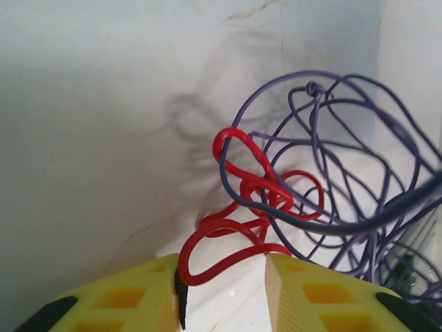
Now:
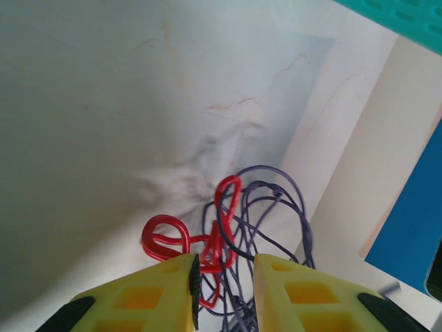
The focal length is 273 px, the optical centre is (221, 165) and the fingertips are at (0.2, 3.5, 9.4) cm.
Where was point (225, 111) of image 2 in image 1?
[249, 20]
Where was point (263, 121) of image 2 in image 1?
[299, 23]
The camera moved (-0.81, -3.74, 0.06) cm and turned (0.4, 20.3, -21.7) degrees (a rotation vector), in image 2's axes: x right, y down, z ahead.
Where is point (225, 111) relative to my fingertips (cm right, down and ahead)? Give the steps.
In image 1: (249, 20)
Lens distortion: small
Corrected for the turn = (249, 20) rotated by (-0.4, -20.3, 21.7) degrees = (205, 26)
Shift in y = 26 - 111 = -85 px
Pixels from centre = 26 - 165 = -139 px
Depth = (focal length * move down - pixels from centre * move ahead) / shift = (273 * (-3.74) - (-139) * 0.06) / (-85) = (-1021.02 - (-8.34)) / (-85) = -1012.68 / (-85) = 11.9 cm
Right of the camera = (x - centre x) * depth / focal length = (225 - 221) * 11.9 / 273 = 0.2 cm
Down from the camera = (y - centre y) * depth / focal length = (111 - 165) * 11.9 / 273 = -2.4 cm
Offset = (right, down, depth) - fingertips = (0.2, -2.4, 11.9) - (0.2, 3.5, 9.4) = (0.0, -5.9, 2.5) cm
Between the fingers? no
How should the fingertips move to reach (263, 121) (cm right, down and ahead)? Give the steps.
In image 1: (299, 23)
Lens distortion: small
Corrected for the turn = (299, 23) rotated by (-0.4, -20.3, 21.7) degrees = (245, 53)
Shift in y = 53 - 121 = -68 px
Pixels from centre = 53 - 165 = -112 px
Depth = (focal length * move down - pixels from centre * move ahead) / shift = (273 * (-3.74) - (-112) * 0.06) / (-68) = (-1021.02 - (-6.72)) / (-68) = -1014.3 / (-68) = 14.9 cm
Right of the camera = (x - centre x) * depth / focal length = (263 - 221) * 14.9 / 273 = 2.3 cm
Down from the camera = (y - centre y) * depth / focal length = (121 - 165) * 14.9 / 273 = -2.4 cm
Offset = (right, down, depth) - fingertips = (2.3, -2.4, 14.9) - (0.2, 3.5, 9.4) = (2.1, -5.9, 5.5) cm
Between the fingers? no
